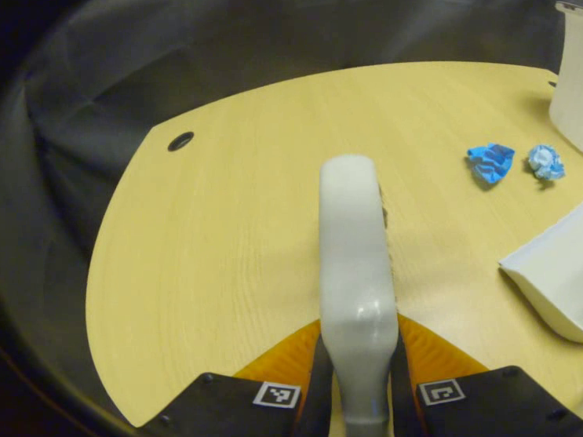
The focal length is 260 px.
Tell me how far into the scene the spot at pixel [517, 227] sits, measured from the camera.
16.2 cm
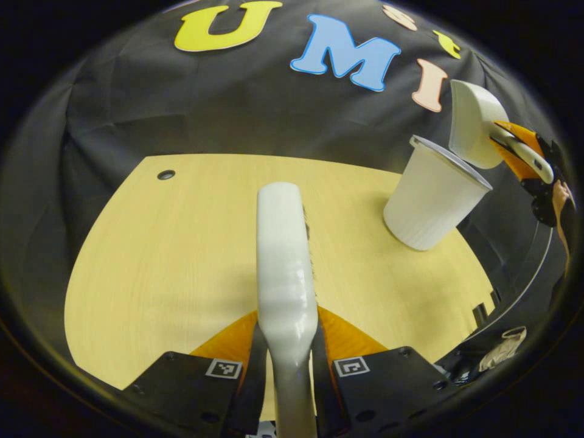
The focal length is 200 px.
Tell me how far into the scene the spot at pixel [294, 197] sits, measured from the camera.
15.7 cm
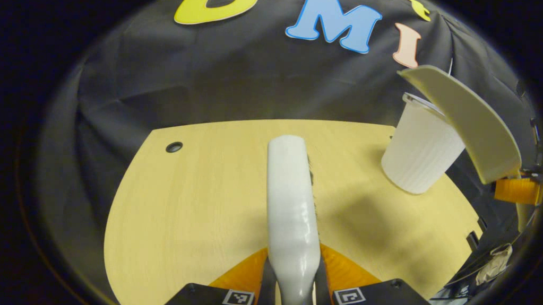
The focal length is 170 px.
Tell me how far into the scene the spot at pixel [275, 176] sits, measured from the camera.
13.7 cm
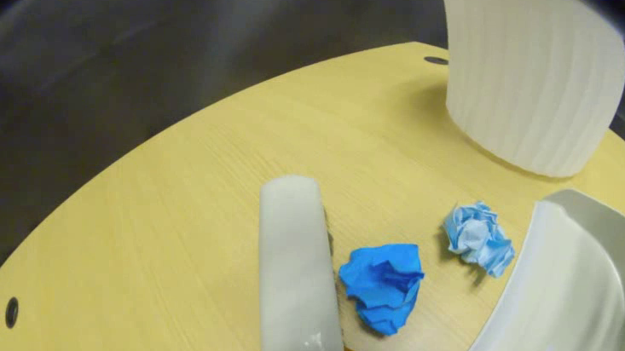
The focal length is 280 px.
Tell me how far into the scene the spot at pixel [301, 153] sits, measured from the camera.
27.8 cm
